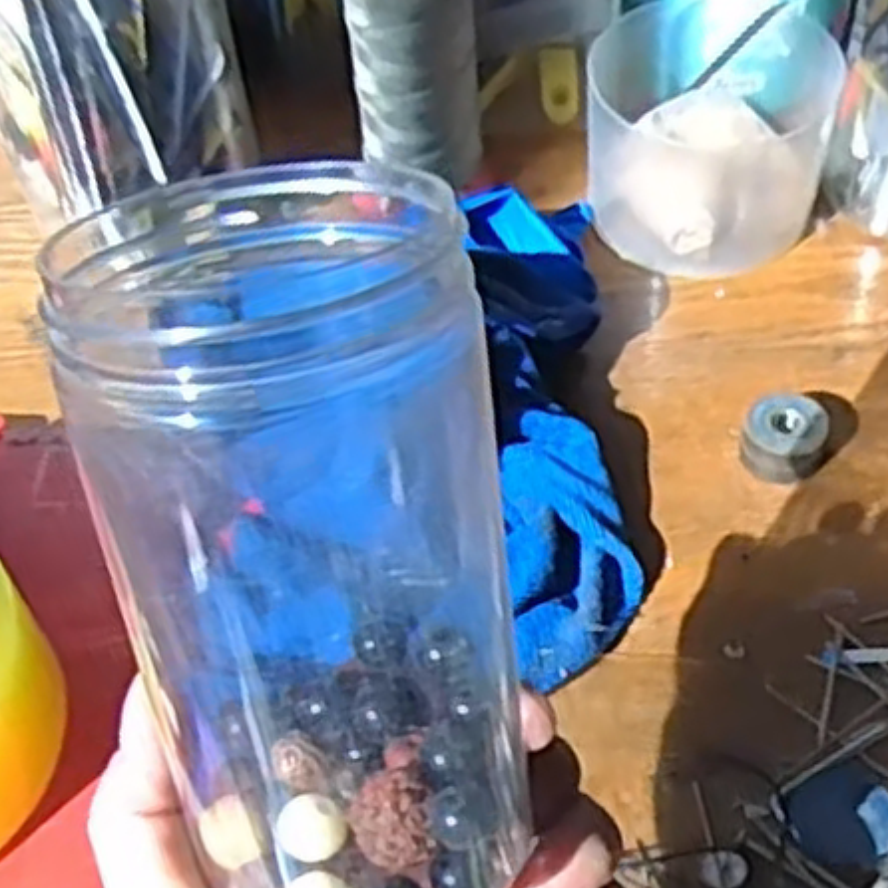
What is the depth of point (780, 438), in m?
0.445
